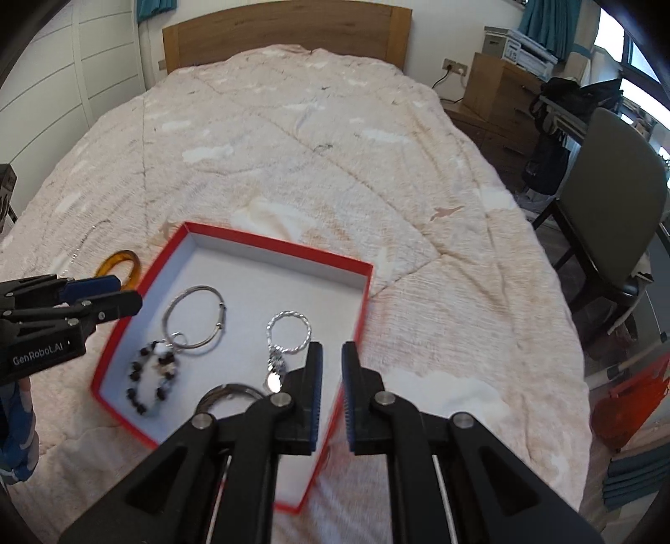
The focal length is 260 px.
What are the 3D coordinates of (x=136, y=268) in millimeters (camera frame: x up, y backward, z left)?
(16, -236, 226)

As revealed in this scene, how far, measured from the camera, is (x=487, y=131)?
3.551 ft

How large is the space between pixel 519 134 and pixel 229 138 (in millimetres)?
1551

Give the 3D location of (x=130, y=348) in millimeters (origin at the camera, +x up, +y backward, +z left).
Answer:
(-64, -187, 195)

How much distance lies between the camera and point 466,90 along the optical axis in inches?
45.74

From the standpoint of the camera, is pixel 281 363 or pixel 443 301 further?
pixel 443 301

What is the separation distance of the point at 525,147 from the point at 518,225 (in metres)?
1.39

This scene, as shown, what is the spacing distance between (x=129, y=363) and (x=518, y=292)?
0.42 m

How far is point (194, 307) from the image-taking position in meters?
0.23

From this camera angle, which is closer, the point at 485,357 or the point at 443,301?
the point at 485,357

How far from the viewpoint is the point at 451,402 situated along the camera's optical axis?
0.18 m

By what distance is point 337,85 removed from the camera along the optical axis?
0.70 m

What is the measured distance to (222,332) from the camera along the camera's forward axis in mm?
215

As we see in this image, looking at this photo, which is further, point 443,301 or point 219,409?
point 443,301

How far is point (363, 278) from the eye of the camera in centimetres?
23.0

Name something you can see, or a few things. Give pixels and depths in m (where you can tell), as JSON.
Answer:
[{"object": "dark bead bracelet", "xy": [151, 381]}, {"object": "dark bangle", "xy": [228, 391]}, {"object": "white floor", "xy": [259, 288], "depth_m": 0.242}, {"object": "wooden headboard", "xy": [284, 38]}, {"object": "beige quilt", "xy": [335, 167], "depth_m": 0.377}, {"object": "grey chair", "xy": [606, 209]}]

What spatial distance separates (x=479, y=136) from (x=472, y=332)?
4.775 ft

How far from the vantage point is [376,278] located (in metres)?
0.25
